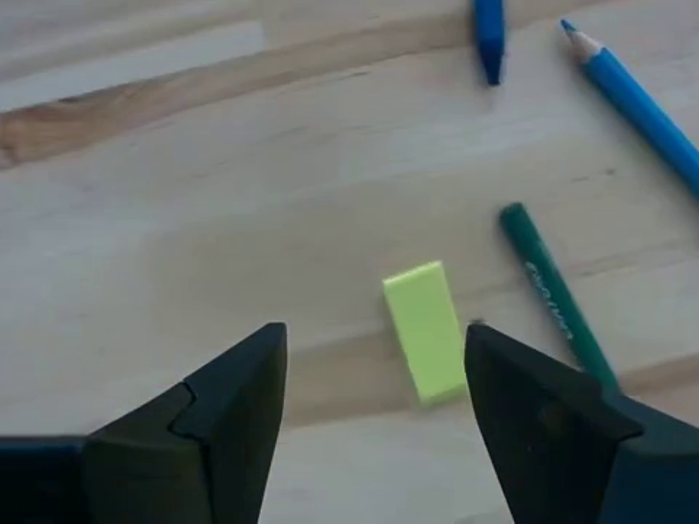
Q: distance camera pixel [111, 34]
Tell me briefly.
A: Pixel [111, 34] appears at a camera distance of 13.5cm.
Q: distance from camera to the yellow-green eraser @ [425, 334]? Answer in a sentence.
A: Seen from the camera, the yellow-green eraser @ [425, 334] lies at a depth of 16.1cm.
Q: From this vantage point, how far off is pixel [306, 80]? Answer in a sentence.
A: From the look of it, pixel [306, 80] is 14.2cm from the camera.
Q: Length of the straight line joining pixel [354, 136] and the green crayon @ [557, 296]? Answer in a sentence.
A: Pixel [354, 136] and the green crayon @ [557, 296] sit about 8.5cm from each other.
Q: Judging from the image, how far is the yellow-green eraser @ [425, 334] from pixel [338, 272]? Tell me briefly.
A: Between the yellow-green eraser @ [425, 334] and pixel [338, 272], the distance is 3.7cm.
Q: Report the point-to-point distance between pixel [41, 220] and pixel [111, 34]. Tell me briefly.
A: The Euclidean distance from pixel [41, 220] to pixel [111, 34] measures 6.0cm.
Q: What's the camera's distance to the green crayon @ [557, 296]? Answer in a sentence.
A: The distance from the camera to the green crayon @ [557, 296] comes out to 15.8cm.
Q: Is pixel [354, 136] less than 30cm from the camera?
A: yes
